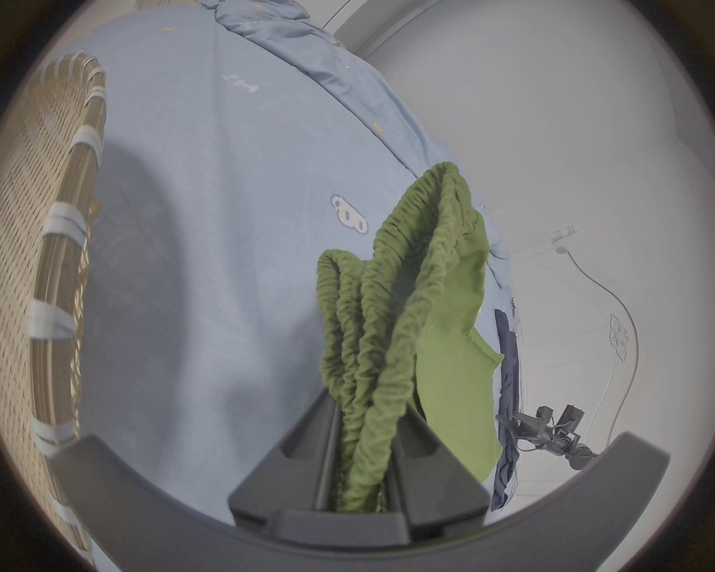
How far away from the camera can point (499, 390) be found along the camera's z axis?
1.419ft

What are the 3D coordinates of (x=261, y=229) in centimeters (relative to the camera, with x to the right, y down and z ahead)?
(-6.9, -4.0, 12.5)

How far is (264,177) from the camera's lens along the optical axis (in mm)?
138

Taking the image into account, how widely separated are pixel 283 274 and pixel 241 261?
30 mm

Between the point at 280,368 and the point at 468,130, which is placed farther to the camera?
the point at 468,130

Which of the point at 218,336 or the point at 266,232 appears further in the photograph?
the point at 266,232

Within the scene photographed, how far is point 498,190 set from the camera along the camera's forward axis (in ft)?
4.024

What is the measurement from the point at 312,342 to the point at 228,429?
76 mm

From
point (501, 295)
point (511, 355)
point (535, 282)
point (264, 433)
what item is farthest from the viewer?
point (535, 282)

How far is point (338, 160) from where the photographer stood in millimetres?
215

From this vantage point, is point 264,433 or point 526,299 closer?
point 264,433

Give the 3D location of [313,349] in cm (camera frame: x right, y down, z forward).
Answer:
(-3.1, 4.4, 12.7)

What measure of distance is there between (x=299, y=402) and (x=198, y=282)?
0.095 meters

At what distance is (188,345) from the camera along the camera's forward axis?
7.8cm

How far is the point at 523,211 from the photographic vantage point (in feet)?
3.688

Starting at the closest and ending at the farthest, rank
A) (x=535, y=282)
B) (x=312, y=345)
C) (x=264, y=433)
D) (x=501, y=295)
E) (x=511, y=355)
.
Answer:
(x=264, y=433) → (x=312, y=345) → (x=511, y=355) → (x=501, y=295) → (x=535, y=282)

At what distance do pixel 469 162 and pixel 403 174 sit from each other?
125.2 cm

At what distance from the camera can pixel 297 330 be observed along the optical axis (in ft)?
0.407

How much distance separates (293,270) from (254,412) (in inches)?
3.76

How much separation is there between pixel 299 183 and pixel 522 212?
5.569 feet

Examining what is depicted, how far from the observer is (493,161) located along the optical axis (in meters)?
1.062

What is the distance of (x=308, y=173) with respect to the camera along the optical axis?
0.174 m

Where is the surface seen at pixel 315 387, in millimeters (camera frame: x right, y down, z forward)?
(-28, 69, 119)
